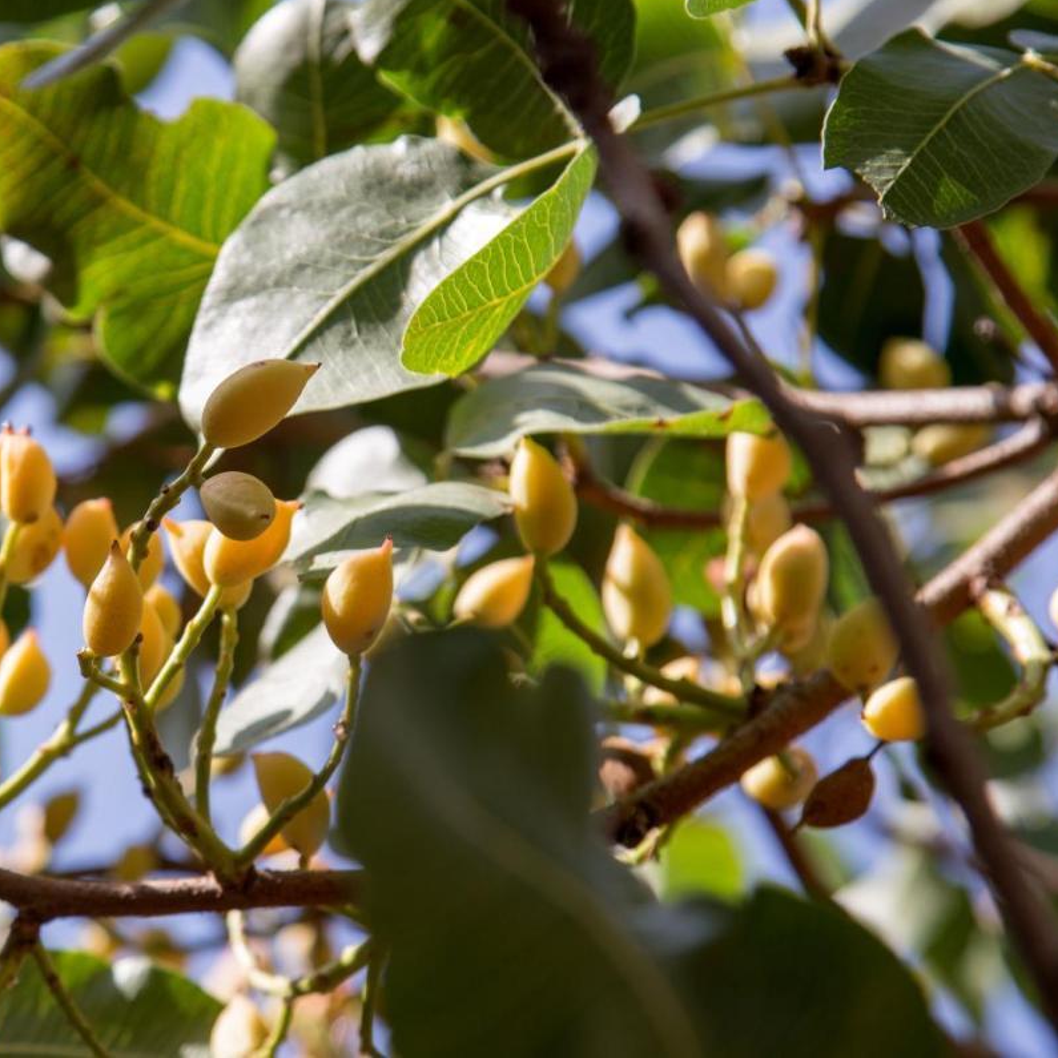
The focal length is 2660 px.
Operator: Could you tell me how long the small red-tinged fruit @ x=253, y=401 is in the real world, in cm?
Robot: 1.9 centimetres
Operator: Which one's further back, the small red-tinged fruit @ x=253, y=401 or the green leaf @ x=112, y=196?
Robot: the green leaf
